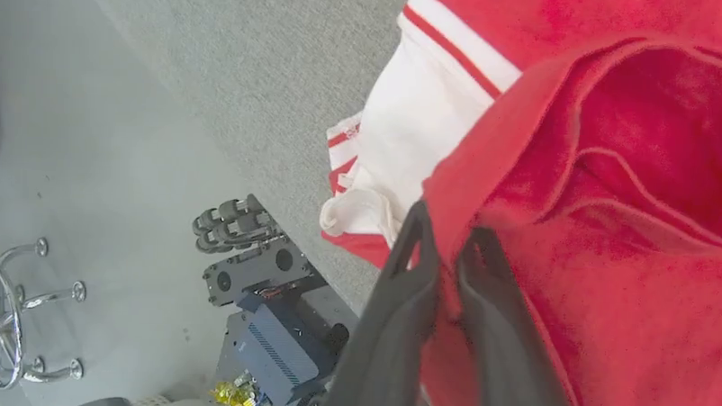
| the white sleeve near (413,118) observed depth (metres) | 0.154 |
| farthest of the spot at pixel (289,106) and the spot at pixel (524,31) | spot at pixel (289,106) |
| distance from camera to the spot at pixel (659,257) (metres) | 0.117 |
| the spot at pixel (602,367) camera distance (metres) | 0.122 |
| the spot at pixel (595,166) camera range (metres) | 0.110 |
